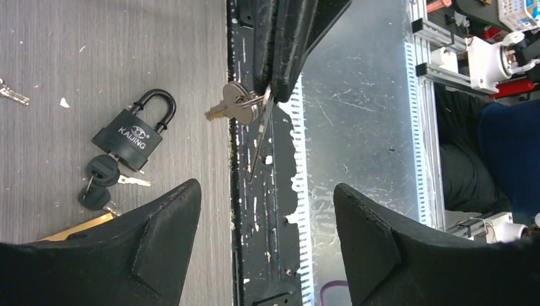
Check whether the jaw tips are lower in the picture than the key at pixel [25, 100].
Yes.

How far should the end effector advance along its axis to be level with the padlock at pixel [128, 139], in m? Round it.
Approximately 0.12 m.

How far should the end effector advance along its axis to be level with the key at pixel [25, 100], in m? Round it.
Approximately 0.13 m.

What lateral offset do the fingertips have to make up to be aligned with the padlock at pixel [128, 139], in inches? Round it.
Roughly 6 in to the left.

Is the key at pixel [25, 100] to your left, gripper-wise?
yes

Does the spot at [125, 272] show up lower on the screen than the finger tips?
Yes.

